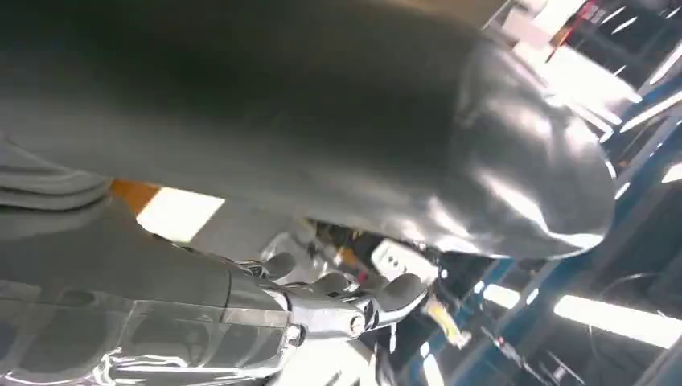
From where this photo was taken, how far away is the point at <410, 253> (metres)? Roughly is fine. Answer in JSON.
=> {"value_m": 2.1}
